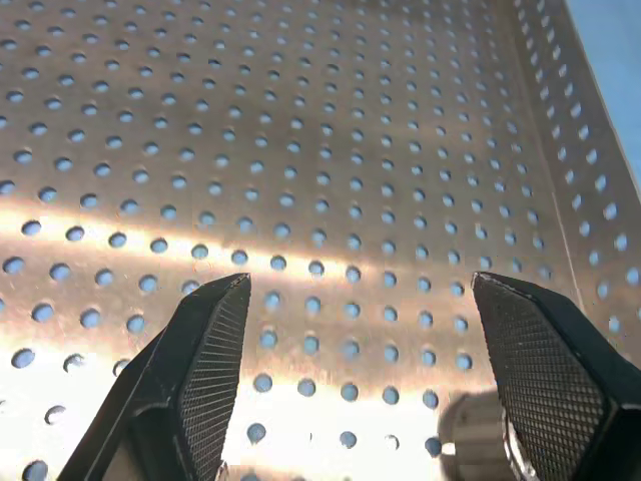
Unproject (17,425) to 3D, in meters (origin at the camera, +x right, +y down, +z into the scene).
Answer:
(-0.103, 0.066, 0.137)

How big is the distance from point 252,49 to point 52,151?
5.32 inches

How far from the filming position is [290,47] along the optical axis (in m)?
0.26

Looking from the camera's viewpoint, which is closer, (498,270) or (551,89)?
(498,270)

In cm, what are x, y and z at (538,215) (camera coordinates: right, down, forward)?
(13.6, -1.3, 23.4)

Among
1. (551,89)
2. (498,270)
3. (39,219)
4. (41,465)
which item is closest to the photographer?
(41,465)

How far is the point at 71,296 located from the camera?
16.1cm

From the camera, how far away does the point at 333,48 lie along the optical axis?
0.27 meters

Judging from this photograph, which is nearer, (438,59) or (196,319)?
(196,319)

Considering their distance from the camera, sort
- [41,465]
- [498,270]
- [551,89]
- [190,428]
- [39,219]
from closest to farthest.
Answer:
[190,428] → [41,465] → [39,219] → [498,270] → [551,89]

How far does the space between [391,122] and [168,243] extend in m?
0.15

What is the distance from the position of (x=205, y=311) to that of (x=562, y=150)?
0.864 ft

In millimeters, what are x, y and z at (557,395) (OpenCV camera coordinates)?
(43, 27, 68)

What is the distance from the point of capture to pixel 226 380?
8.3cm

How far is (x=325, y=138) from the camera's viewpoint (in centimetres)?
23.0

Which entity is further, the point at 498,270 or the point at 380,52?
the point at 380,52

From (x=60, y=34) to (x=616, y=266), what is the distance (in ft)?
1.09

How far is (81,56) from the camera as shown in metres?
0.22

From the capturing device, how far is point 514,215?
0.759 feet

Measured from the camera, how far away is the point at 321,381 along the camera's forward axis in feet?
0.55

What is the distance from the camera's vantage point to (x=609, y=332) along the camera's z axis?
0.639ft

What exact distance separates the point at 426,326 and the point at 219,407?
0.435ft

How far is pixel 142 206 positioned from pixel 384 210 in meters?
0.12
